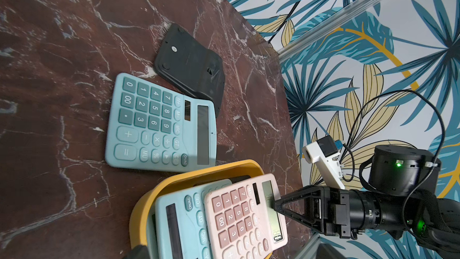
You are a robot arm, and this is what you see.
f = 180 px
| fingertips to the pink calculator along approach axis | 0.12 meters |
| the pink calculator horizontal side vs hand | right |
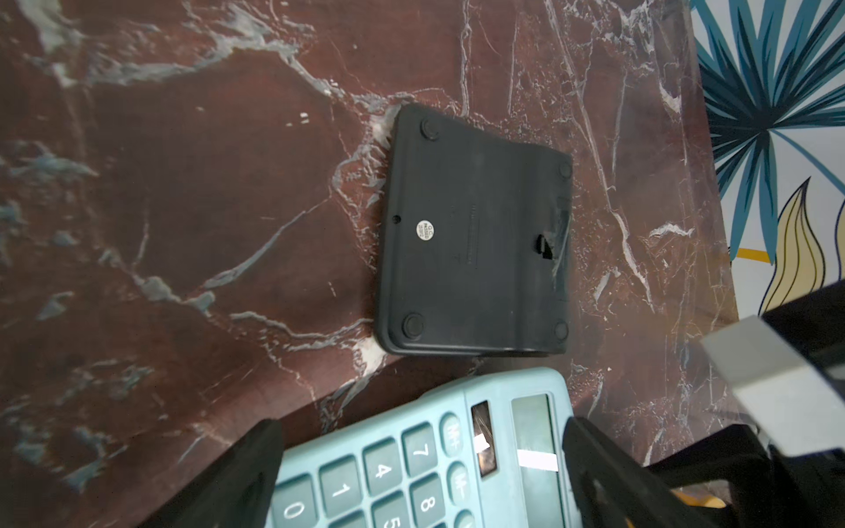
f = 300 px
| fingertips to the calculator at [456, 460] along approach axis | 0.02 meters |
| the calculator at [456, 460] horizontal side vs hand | right |
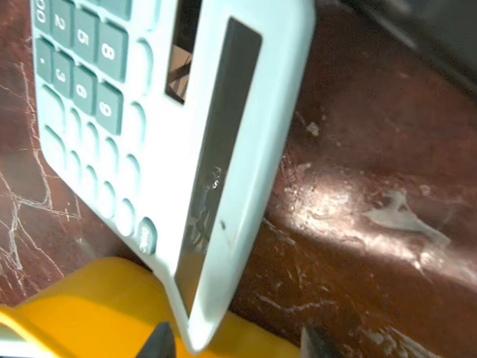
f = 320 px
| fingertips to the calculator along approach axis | 0.04 meters |
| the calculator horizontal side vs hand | left |
